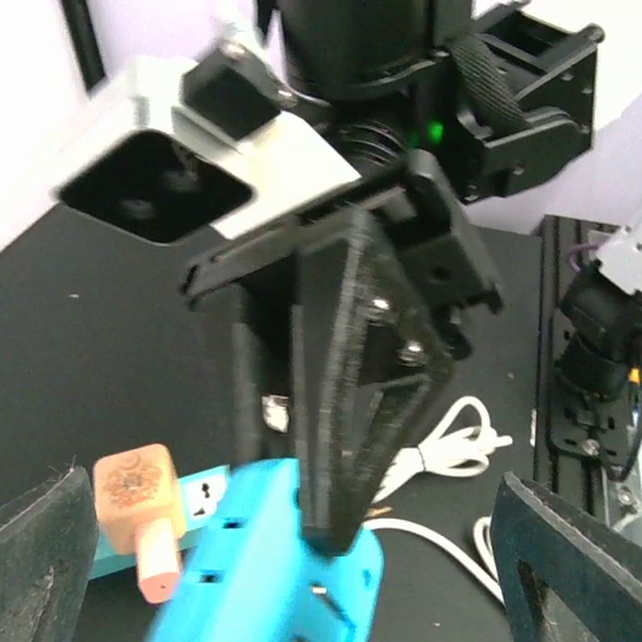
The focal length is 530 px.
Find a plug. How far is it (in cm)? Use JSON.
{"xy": [138, 494], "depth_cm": 38.0}
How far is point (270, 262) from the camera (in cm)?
15.8
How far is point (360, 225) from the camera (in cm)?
14.3
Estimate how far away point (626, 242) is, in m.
0.410
